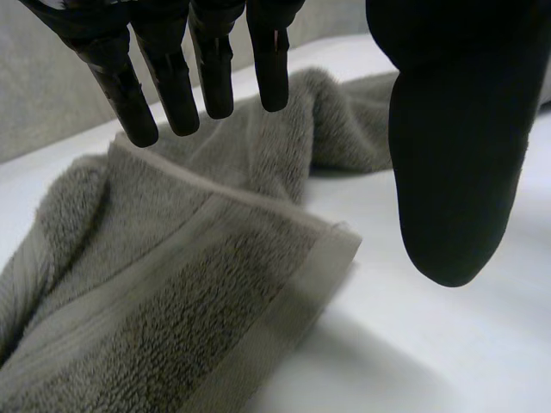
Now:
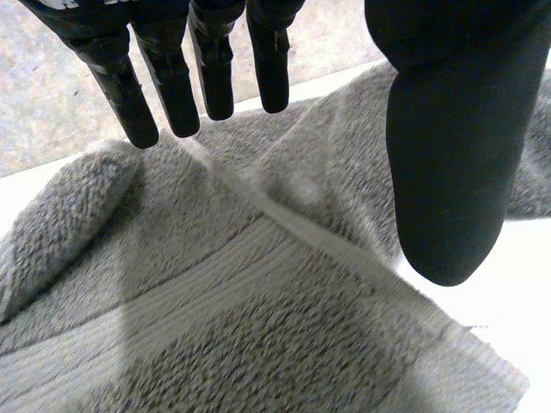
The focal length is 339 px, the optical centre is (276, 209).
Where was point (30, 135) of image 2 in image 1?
out of view
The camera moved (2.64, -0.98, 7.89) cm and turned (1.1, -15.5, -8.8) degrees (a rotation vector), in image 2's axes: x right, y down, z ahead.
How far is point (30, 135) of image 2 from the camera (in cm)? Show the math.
Match in image 1: out of view, so can't triangulate
Estimated depth ~ 58.7 cm
